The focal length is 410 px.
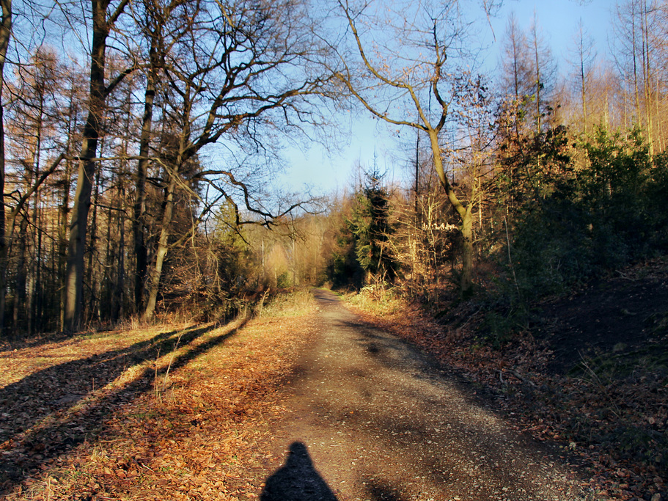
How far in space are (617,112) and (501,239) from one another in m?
20.7

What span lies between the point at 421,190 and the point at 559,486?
21.3 metres

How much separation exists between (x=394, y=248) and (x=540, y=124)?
327 inches

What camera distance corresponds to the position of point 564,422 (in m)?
5.09

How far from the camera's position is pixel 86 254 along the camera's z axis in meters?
22.4

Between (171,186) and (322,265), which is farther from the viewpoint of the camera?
(322,265)

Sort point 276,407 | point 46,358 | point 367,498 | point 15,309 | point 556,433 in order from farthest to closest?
point 15,309 > point 46,358 > point 276,407 > point 556,433 > point 367,498

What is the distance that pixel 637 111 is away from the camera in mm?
22796

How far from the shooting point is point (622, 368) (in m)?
5.68

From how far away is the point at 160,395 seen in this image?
6072mm

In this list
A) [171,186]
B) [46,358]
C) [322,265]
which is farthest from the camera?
[322,265]

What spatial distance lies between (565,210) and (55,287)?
73.3ft

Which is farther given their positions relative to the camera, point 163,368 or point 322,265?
point 322,265

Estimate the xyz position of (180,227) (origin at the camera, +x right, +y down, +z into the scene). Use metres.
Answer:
(-6.69, -1.02, 17.68)

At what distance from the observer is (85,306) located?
67.5 ft

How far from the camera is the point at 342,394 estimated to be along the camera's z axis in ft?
22.1

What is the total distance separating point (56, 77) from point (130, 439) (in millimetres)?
7586

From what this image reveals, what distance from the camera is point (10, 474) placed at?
365cm

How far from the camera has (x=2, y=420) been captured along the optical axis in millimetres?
4719

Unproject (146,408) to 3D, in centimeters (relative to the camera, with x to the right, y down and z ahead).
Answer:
(-260, 218, 563)

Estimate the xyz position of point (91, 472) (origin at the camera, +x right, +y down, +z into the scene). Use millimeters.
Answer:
(-2306, 2111, 3863)

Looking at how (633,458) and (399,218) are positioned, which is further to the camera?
(399,218)

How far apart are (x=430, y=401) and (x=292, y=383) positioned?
2.49 m
